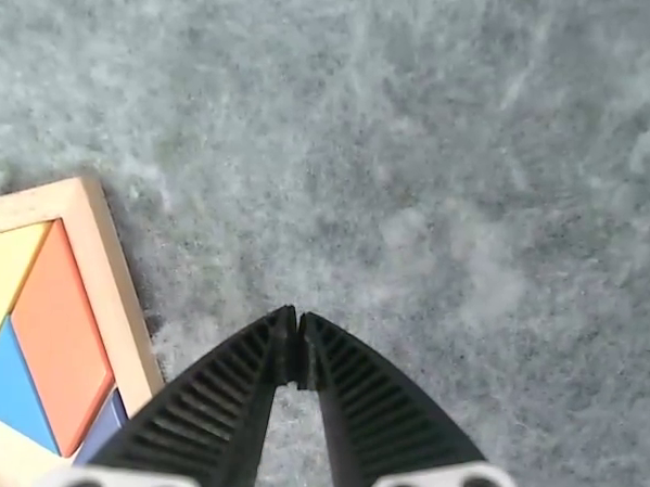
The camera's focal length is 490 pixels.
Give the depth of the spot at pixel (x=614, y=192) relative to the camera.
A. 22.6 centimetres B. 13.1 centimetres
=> B
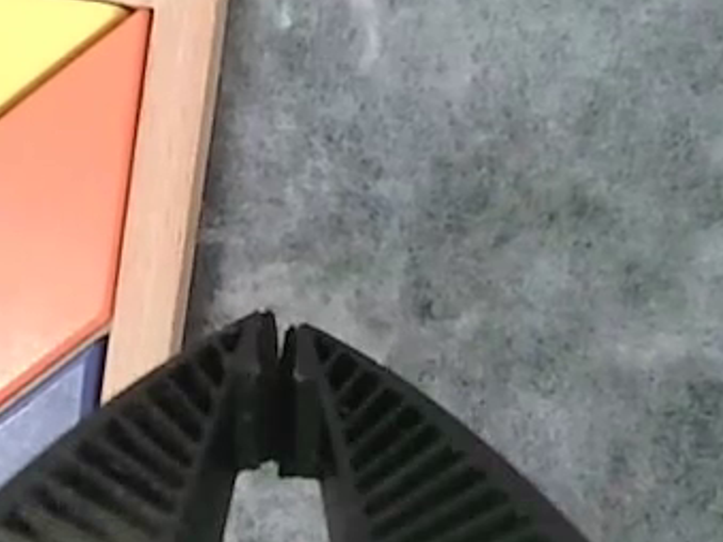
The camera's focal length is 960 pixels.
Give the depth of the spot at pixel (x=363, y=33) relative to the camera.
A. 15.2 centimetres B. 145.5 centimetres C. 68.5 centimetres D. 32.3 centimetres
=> A
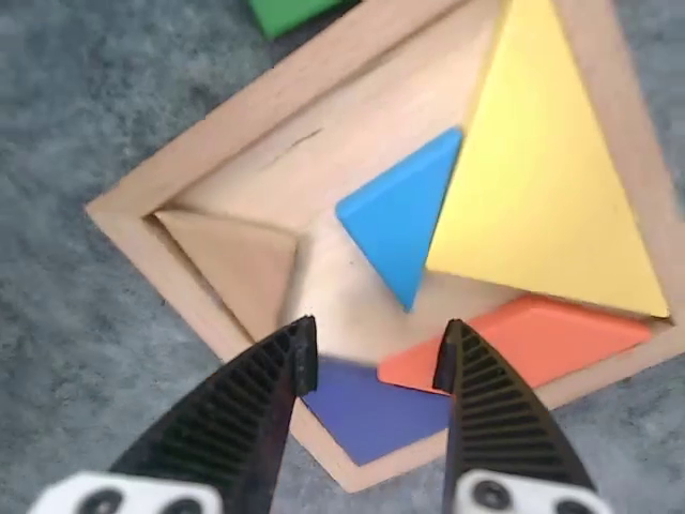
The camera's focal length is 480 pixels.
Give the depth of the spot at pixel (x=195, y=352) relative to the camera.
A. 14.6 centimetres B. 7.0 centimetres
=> A
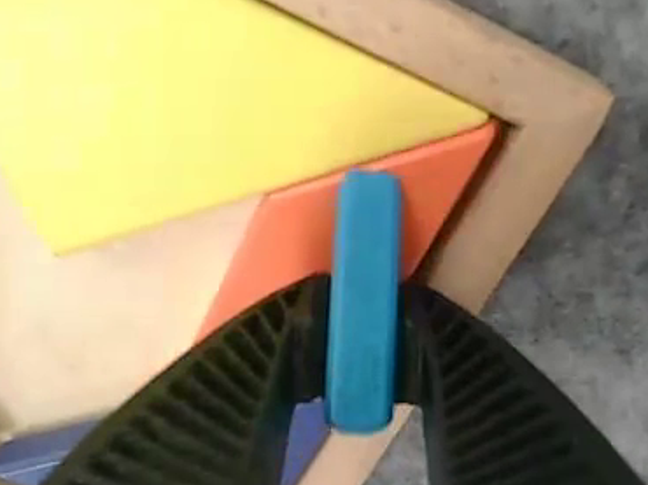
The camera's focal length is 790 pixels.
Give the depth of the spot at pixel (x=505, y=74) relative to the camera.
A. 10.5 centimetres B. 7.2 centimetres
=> A
